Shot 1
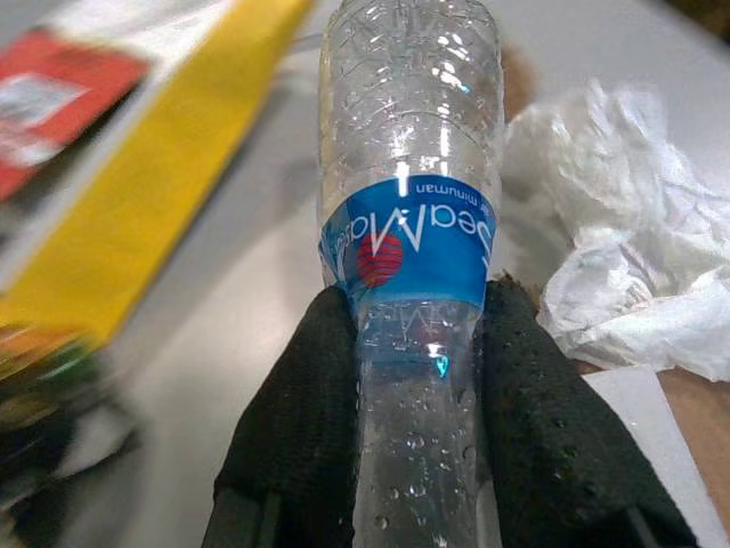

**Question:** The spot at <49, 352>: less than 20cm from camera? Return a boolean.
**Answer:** true

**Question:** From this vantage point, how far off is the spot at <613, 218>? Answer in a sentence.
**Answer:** It's about 12.1cm away.

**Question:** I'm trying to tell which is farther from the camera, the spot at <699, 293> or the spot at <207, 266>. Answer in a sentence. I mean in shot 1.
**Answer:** The spot at <207, 266> is the more distant one.

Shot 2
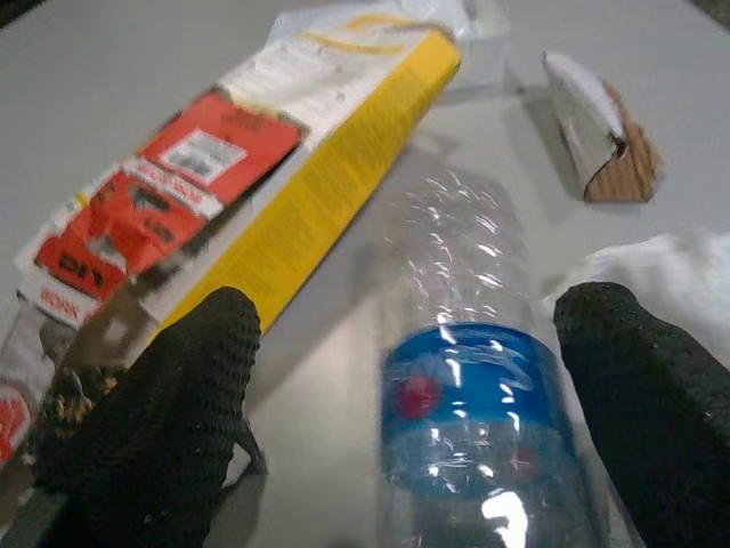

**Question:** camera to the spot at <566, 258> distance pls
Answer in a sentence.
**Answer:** The depth is 16.9cm.

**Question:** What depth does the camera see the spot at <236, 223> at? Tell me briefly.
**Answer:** 14.8cm, roughly.

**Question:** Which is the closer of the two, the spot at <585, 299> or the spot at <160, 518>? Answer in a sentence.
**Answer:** The spot at <160, 518> is closer to the camera.

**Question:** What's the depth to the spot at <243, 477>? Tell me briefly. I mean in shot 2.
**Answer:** Estimated at 13.7cm.

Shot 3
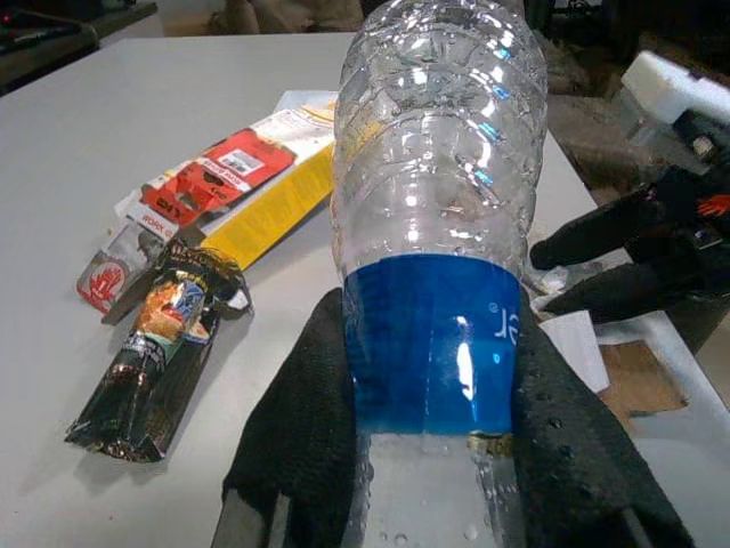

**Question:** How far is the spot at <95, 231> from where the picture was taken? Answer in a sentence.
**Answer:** Its depth is about 34.1cm.

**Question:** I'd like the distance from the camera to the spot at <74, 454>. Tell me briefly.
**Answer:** 20.6cm.

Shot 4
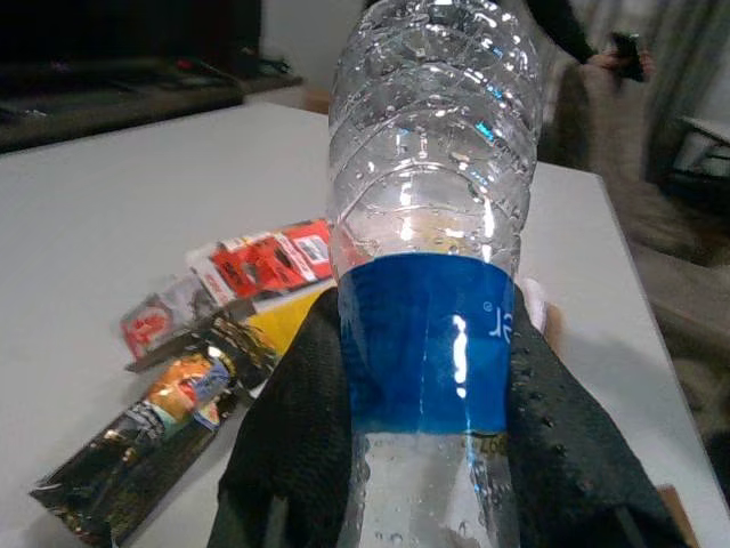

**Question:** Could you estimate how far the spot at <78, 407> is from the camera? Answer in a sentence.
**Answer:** I'd say 23.7cm.

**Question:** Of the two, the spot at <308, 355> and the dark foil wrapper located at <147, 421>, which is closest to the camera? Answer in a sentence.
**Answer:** The spot at <308, 355> is in front.

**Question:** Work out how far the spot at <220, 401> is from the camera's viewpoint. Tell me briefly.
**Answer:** About 22.9cm from the camera.

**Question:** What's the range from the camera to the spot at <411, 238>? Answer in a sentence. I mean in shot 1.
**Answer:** That's 8.3cm.

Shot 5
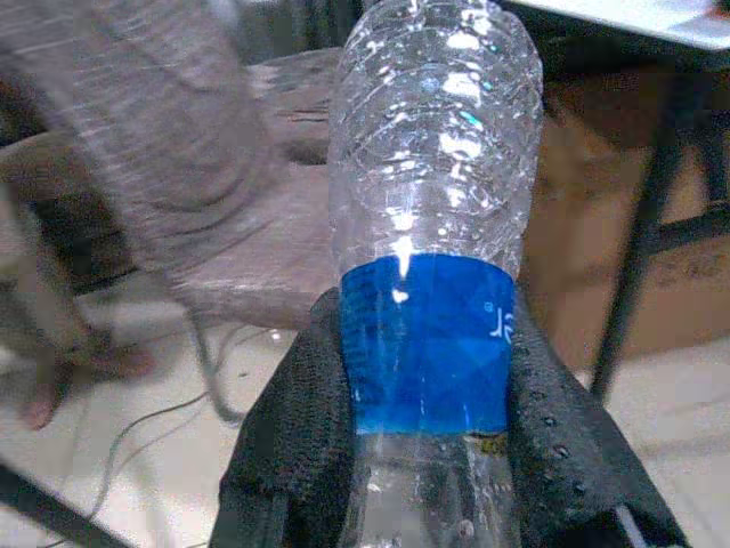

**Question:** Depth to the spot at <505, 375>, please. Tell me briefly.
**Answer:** 6.8cm from the camera.

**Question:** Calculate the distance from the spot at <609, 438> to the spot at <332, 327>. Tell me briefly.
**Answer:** Estimated: 4.3cm.

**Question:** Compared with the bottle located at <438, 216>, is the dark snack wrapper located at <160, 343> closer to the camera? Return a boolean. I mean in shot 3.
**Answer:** false

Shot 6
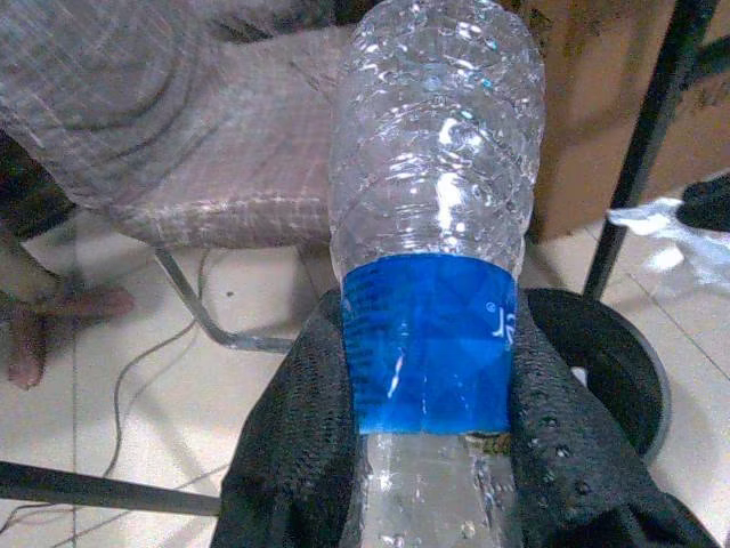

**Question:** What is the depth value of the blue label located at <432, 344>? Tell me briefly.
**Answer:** Estimated at 6.5cm.

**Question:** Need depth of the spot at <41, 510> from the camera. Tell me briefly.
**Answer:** Roughly 77.1cm.

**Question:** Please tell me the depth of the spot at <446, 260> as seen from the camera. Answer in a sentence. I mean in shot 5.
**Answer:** I'd say 6.6cm.

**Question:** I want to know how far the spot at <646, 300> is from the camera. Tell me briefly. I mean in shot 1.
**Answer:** Estimated at 11.0cm.

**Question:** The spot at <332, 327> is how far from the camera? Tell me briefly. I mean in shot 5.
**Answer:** Close to 7.6cm.

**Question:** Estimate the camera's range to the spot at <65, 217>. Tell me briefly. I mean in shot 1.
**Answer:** Close to 12.5cm.

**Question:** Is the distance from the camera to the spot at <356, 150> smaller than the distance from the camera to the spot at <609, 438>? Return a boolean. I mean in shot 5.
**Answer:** false

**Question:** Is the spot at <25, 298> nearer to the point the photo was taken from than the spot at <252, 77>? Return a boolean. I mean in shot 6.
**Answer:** false

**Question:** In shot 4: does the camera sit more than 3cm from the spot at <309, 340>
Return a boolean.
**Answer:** true

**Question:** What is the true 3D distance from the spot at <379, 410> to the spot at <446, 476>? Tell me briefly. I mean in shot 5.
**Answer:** roughly 1.3cm

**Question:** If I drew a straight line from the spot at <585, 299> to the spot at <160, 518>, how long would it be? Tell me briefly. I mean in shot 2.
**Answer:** Roughly 7.8cm.

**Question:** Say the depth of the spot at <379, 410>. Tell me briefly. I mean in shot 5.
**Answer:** Looks like 6.7cm.

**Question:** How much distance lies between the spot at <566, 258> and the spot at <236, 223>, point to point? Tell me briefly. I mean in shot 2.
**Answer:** Straight line: 11.7cm.

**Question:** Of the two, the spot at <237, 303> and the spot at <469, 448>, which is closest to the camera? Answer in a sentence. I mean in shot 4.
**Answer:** It looks like the spot at <469, 448> is nearer.

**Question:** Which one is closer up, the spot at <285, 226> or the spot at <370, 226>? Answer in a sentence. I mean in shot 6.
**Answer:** The spot at <370, 226> is nearer.

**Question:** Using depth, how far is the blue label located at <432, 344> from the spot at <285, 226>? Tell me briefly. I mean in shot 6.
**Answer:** Looks like 48.3cm.

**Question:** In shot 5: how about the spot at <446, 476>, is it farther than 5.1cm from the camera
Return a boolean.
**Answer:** true

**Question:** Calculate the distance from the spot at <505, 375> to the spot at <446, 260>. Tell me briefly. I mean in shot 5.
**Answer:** Straight line: 1.9cm.

